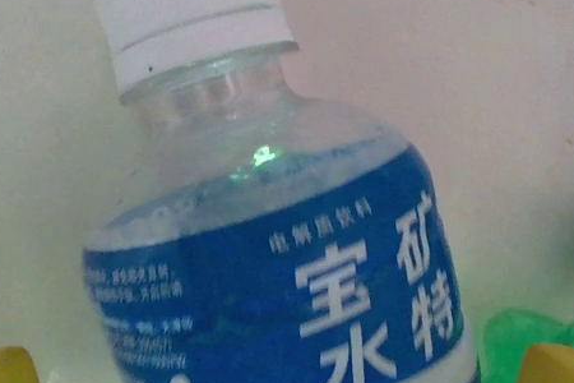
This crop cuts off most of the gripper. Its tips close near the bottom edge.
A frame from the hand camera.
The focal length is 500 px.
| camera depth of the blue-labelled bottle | 6.6 centimeters |
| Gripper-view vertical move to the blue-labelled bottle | Up |
